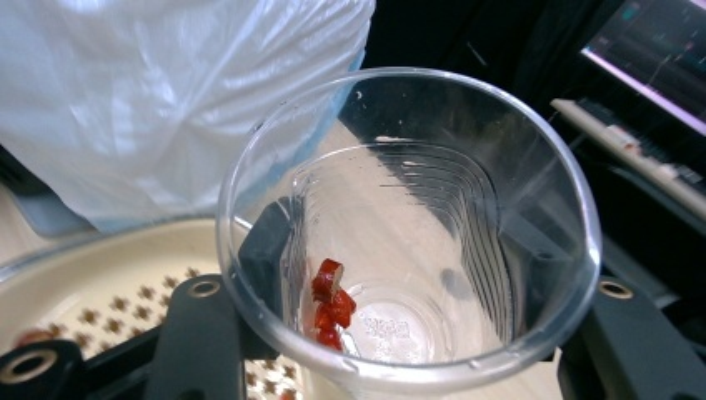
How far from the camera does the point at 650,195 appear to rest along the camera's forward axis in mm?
948

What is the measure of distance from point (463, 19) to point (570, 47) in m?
0.602

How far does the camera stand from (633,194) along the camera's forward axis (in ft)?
3.183

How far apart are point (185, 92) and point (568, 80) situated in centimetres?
206.2

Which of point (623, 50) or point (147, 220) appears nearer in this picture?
point (147, 220)

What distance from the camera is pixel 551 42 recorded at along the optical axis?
1.844m

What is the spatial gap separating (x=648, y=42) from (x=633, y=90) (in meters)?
0.202

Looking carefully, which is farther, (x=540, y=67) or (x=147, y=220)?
(x=540, y=67)

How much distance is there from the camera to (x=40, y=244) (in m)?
0.265

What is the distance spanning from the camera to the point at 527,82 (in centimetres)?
196.6

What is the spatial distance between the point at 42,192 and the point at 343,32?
270mm

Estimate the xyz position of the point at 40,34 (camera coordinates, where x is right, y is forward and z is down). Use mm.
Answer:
(-143, 165, -76)

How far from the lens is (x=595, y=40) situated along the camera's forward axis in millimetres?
1701

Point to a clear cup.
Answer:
(408, 232)

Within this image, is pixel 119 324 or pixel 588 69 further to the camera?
pixel 588 69

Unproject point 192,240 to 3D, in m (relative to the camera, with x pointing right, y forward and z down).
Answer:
(-0.089, 0.200, 0.023)

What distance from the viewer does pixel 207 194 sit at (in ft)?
0.809

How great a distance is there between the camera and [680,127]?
1515mm
